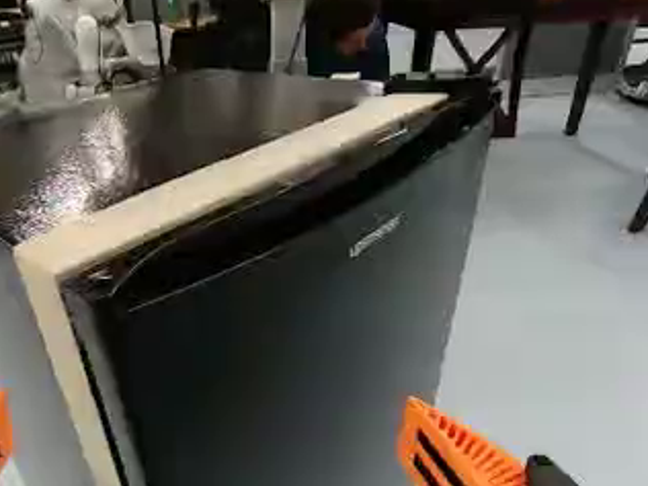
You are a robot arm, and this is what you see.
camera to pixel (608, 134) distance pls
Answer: 128.7 in
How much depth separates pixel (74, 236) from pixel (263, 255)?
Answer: 1.6 in
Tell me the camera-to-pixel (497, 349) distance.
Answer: 58.5 in
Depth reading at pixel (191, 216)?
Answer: 11.0 in
